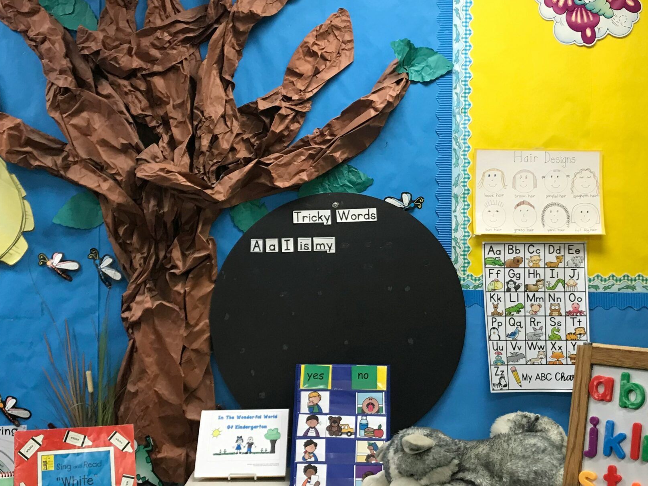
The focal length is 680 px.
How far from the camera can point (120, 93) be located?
203cm

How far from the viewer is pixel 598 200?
2062 mm

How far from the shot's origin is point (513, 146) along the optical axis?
82.0 inches

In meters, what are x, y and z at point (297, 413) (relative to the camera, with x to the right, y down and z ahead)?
(-0.08, 0.49, 1.93)

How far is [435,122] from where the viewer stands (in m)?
2.08

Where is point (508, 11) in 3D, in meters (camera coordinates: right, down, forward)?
(0.58, -0.72, 2.09)

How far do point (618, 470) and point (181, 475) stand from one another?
124 cm

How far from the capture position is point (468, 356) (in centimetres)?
206

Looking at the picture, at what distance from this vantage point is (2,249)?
2.03 m

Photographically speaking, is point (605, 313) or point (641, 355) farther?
point (605, 313)

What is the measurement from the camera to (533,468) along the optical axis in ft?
5.52

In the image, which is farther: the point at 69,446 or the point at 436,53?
the point at 436,53

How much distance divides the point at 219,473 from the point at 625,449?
43.4 inches

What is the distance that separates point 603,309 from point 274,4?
138 cm

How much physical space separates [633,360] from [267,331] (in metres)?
1.07

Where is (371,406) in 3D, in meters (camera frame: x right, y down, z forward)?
(0.14, 0.47, 1.92)

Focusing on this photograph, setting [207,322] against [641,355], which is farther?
[207,322]

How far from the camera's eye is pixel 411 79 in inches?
81.8

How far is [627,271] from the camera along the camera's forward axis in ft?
6.78

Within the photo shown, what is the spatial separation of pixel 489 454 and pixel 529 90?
1.11m

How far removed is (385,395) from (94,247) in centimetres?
96
